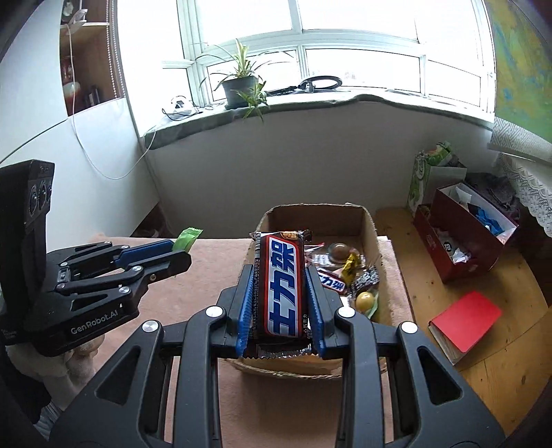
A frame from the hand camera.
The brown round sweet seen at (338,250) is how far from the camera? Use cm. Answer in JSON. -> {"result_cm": 31.6}
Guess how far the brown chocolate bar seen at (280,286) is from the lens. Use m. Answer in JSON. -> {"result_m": 0.102}
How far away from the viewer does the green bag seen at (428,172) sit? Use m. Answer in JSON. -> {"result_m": 0.588}
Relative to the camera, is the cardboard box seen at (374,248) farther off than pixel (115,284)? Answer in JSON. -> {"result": true}
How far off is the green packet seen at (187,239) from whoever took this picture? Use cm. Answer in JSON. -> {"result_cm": 17.3}
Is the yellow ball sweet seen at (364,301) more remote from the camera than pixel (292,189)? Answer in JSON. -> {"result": false}
